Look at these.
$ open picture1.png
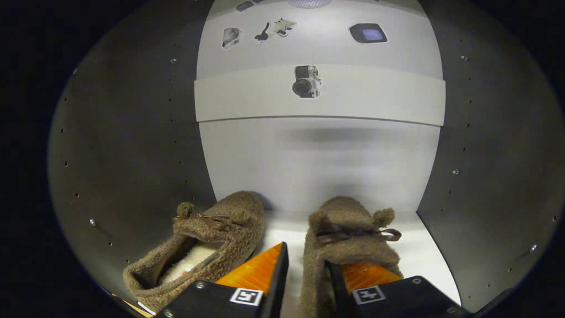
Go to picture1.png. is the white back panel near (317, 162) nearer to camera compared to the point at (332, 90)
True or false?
false

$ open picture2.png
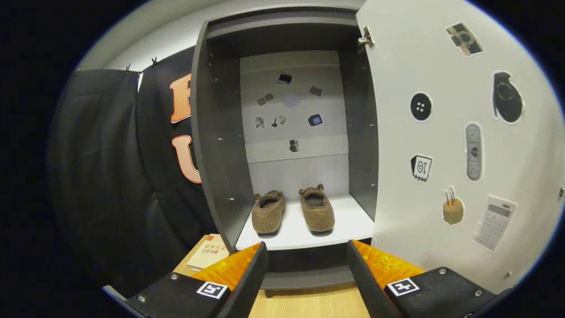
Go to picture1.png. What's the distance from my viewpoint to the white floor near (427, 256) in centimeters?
~13.0 cm

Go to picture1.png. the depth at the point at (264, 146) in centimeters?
~23.1 cm

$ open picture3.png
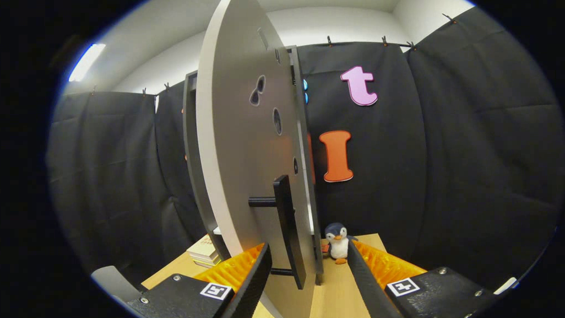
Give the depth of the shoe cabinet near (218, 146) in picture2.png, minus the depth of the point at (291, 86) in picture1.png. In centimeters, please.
18.1 cm

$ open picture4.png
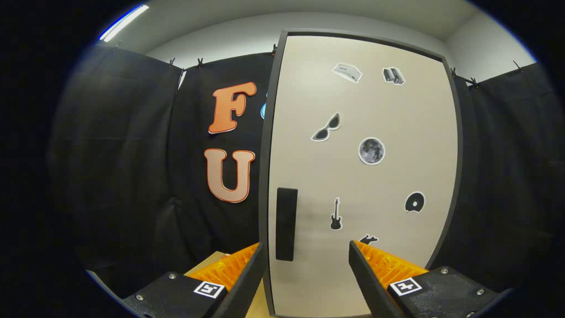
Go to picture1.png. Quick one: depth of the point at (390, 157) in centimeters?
~19.6 cm

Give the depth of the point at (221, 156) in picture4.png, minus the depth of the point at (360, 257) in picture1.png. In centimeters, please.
77.9 cm

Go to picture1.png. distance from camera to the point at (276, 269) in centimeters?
~9.7 cm

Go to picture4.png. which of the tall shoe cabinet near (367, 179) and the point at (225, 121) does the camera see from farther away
the point at (225, 121)

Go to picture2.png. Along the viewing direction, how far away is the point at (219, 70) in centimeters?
~37.2 cm

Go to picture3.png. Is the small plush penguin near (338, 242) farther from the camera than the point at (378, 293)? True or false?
true

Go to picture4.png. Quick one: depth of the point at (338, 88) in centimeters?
~26.8 cm

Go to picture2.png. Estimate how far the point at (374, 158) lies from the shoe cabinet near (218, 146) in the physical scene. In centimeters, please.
~34.6 cm

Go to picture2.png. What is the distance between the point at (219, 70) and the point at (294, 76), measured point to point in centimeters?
~26.8 cm

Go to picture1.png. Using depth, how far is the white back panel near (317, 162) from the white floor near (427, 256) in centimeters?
~20.2 cm

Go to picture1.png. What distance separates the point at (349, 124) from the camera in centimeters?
~19.6 cm

